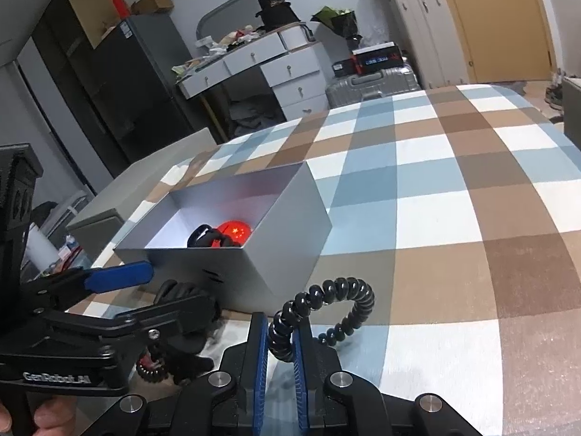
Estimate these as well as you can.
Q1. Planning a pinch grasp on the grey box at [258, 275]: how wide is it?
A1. ~14.6 cm

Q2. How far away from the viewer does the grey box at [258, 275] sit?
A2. ~16.9 cm

